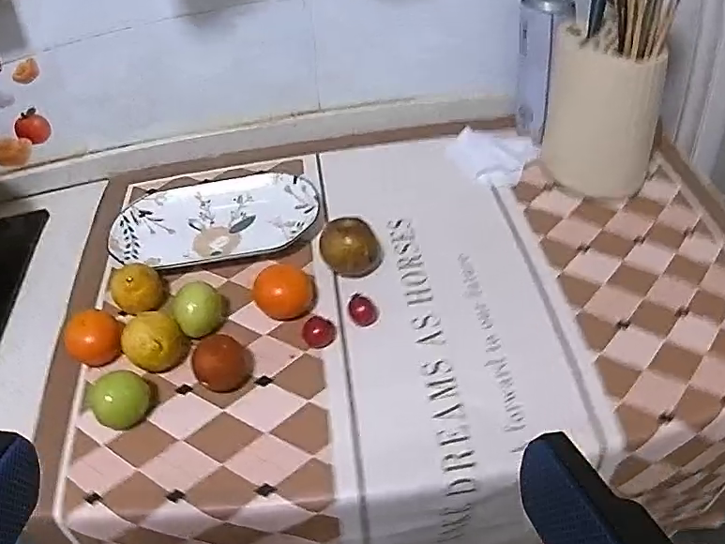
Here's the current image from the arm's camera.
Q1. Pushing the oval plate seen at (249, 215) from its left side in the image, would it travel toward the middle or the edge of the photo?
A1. the middle

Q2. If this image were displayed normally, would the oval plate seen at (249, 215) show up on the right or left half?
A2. left

